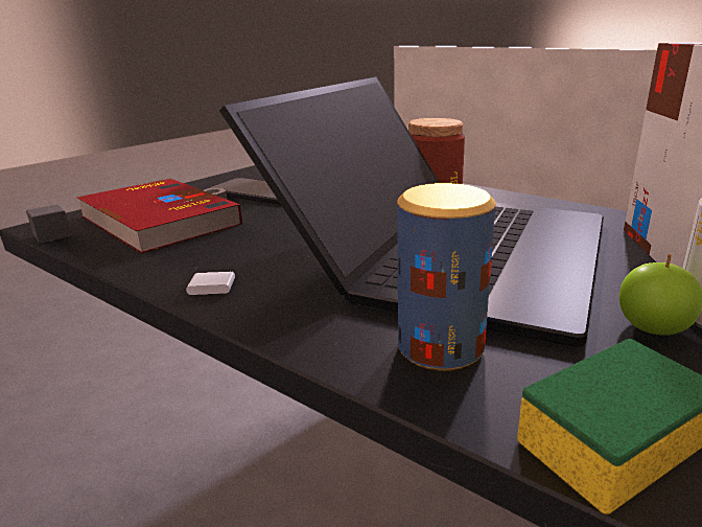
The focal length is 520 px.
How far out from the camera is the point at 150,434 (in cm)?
142.7

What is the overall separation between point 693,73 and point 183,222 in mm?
549

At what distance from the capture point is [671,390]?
0.899 feet

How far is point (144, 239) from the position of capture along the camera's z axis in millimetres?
596

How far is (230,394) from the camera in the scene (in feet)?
5.117

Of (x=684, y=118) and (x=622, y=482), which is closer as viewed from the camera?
(x=622, y=482)

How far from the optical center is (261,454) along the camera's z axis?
52.44 inches

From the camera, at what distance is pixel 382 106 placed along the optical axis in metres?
0.671

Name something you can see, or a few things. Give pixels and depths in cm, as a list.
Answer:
- jar (441, 146): 72.6 cm
- can (444, 274): 33.1 cm
- laptop (355, 189): 54.1 cm
- sponge (618, 420): 25.5 cm

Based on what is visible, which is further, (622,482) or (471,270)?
(471,270)

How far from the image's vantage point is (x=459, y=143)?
0.736 metres

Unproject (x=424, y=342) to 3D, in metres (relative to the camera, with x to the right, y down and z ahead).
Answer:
(0.052, 0.055, 0.358)

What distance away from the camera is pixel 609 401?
27.0cm

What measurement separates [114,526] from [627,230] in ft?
3.889

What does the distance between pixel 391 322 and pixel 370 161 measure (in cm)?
22.7

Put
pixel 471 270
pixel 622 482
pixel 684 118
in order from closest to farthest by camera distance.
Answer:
1. pixel 622 482
2. pixel 471 270
3. pixel 684 118

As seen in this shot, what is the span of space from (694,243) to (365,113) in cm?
38.5

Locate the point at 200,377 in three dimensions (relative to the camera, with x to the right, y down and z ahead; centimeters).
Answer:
(-46.1, 35.2, 164.4)
